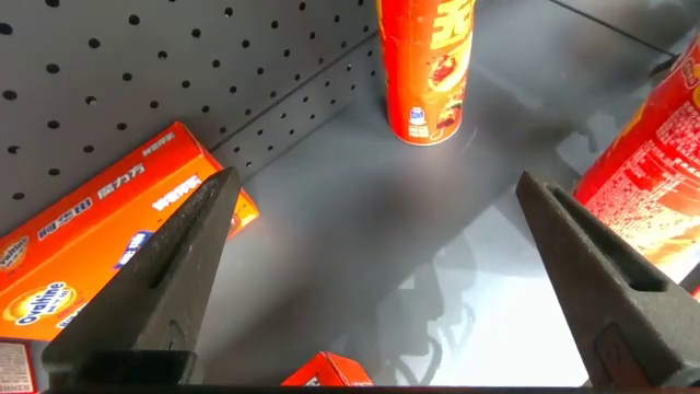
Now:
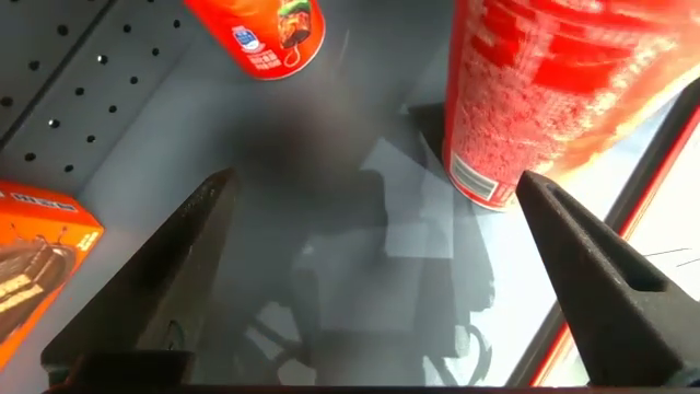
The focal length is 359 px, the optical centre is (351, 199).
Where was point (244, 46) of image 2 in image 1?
[411, 119]
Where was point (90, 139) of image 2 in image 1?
[269, 148]
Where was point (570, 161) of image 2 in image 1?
[648, 257]
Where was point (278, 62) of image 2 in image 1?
[426, 135]
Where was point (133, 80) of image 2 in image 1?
[312, 116]
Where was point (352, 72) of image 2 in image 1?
[476, 156]
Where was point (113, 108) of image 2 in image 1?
[292, 131]
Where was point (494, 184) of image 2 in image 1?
hidden
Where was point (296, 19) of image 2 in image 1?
[452, 111]
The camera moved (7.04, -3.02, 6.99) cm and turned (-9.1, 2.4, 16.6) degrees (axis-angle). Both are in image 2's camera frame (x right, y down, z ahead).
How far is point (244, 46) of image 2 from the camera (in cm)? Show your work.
Match in image 1: (411, 119)
Lens distortion: small
With the camera's turn undone = (411, 119) rotated by (9.1, -2.4, -16.6) degrees = (364, 45)
Parallax in x = 364 - 244 = 120 px
Pixels from centre = 364 - 351 = 13 px
Depth = (focal length * move right - pixels from centre * move ahead) / parallax = (359 * 7.04 - 13 * 6.99) / 120 = (2527.36 - 90.87) / 120 = 2436.49 / 120 = 20.3 cm
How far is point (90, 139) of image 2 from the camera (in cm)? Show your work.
Match in image 1: (269, 148)
Lens distortion: small
With the camera's turn undone = (269, 148) rotated by (9.1, -2.4, -16.6) degrees = (230, 117)
Parallax in x = 230 - 90 = 140 px
Pixels from centre = 230 - 351 = -121 px
Depth = (focal length * move right - pixels from centre * move ahead) / parallax = (359 * 7.04 - (-121) * 6.99) / 140 = (2527.36 - (-845.79)) / 140 = 3373.15 / 140 = 24.1 cm
